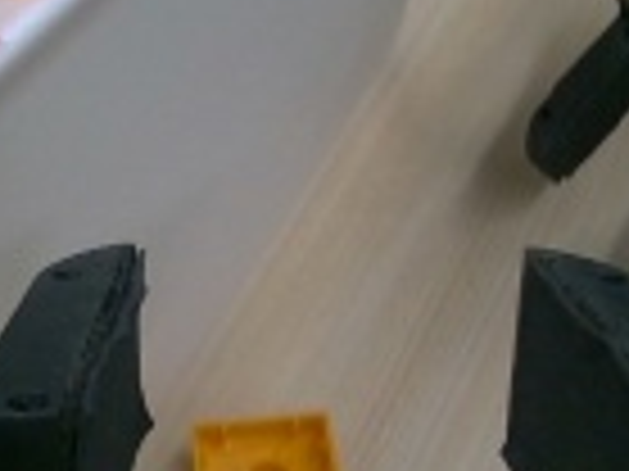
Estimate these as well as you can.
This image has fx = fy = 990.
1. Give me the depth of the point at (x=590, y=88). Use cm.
It's roughly 24.8 centimeters from the lens.
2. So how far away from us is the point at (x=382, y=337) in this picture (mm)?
Its depth is about 253 millimeters.
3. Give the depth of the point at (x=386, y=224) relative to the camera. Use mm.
The point at (x=386, y=224) sits about 275 millimeters away.
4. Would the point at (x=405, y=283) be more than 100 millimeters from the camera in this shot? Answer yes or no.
yes
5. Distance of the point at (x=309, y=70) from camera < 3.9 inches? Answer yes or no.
no
